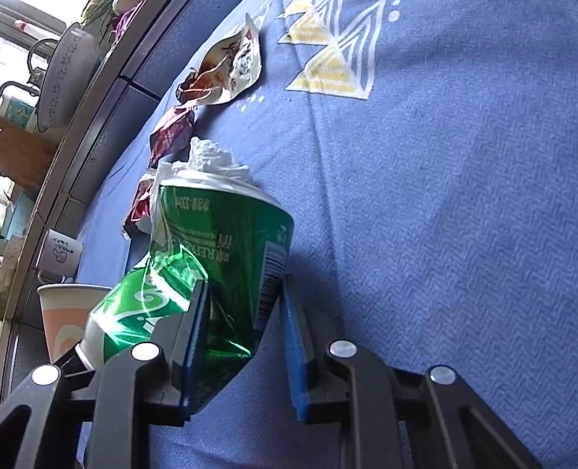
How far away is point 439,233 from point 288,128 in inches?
4.75

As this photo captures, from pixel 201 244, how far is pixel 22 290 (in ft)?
4.113

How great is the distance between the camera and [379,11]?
15.2 centimetres

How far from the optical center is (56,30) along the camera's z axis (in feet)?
2.922

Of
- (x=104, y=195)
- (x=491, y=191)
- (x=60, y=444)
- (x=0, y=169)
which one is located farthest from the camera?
(x=0, y=169)

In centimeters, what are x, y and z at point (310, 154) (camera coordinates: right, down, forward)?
(1.2, -4.3, 17.7)

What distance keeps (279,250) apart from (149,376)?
2.64 inches

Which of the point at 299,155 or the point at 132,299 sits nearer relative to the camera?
the point at 132,299

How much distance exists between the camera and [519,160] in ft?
0.314

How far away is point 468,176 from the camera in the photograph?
110mm

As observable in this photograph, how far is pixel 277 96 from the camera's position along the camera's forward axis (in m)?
0.220

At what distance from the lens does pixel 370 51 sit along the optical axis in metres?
0.155

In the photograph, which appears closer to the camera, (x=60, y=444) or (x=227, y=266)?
(x=60, y=444)

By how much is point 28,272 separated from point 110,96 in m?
0.713

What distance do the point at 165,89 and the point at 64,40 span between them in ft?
1.116

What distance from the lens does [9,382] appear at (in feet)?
2.695

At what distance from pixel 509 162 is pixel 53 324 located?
0.908 feet

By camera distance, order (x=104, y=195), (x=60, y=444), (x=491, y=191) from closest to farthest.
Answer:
(x=60, y=444) < (x=491, y=191) < (x=104, y=195)

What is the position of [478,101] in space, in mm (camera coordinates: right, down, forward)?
(79, -51, 110)

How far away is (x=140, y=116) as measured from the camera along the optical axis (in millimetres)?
704

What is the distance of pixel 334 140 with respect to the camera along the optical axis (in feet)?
0.547

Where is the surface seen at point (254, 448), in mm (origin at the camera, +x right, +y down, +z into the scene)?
(-14, 109, 142)

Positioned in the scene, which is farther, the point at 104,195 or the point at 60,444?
the point at 104,195
